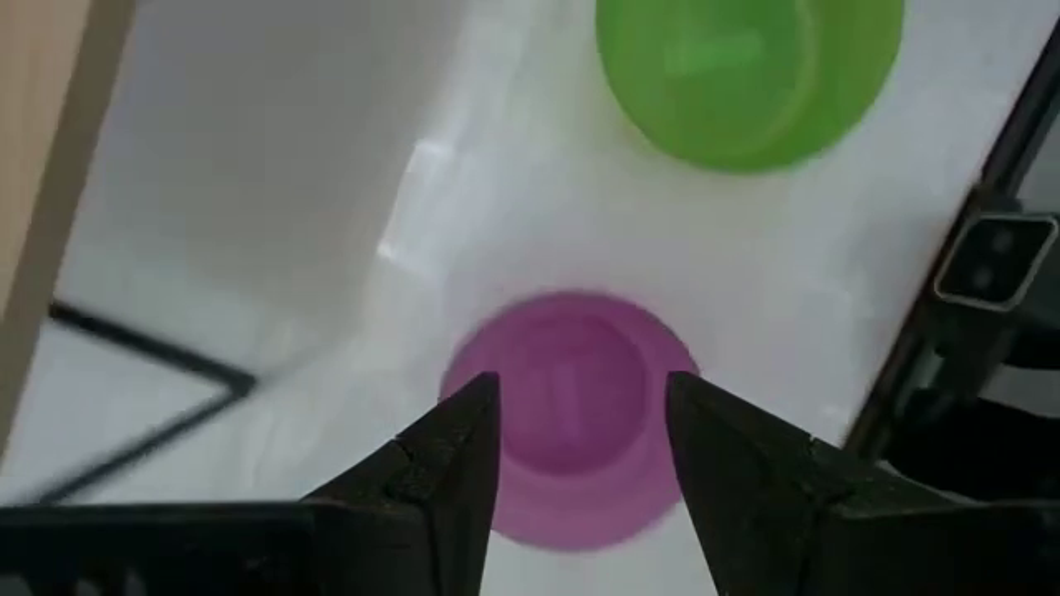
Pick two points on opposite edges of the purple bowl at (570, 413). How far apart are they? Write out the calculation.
Actual span ≈ 12.6 cm
Edge pixels: (534, 296), (632, 537)
Span in pixels = √((632 − 534)² + (537 − 296)²) = 260 px
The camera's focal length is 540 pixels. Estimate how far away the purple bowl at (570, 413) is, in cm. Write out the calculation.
Distance = focal length × actual span ÷ span in pixels = 540 × 12.6 ÷ 260 = 26.2 cm
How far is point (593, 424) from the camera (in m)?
0.27
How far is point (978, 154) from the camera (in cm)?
27.9
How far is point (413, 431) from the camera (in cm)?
7.7
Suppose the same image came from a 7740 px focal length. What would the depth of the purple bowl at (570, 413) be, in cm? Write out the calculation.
Distance = focal length × actual span ÷ span in pixels = 7740 × 12.6 ÷ 260 = 375.1 cm
